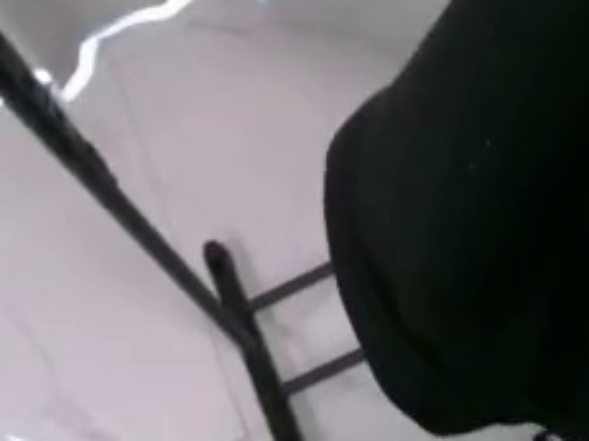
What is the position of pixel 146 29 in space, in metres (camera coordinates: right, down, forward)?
(-0.280, -0.358, 1.550)

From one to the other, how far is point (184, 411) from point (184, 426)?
0.023m

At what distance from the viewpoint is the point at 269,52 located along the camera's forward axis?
1.449m

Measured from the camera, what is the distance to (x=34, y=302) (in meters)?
1.309

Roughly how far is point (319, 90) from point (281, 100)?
2.56 inches

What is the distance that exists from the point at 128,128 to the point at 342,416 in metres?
0.657

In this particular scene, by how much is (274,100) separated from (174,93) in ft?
0.624

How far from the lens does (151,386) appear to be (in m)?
1.188

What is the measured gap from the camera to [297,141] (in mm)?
1344

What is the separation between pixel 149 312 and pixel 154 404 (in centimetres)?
14.7

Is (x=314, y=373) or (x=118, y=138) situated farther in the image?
(x=118, y=138)

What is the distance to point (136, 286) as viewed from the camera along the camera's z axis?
1273 millimetres

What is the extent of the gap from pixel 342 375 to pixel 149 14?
82.3 cm

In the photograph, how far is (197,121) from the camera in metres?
1.419

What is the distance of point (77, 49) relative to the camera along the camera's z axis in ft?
5.070

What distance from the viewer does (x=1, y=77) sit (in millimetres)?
628

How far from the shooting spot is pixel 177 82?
1.472 meters

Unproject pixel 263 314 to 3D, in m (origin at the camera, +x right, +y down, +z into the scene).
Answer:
(-0.046, 0.140, 1.199)

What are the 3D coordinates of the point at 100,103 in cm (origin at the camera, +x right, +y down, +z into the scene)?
(-35.6, -21.4, 149.7)
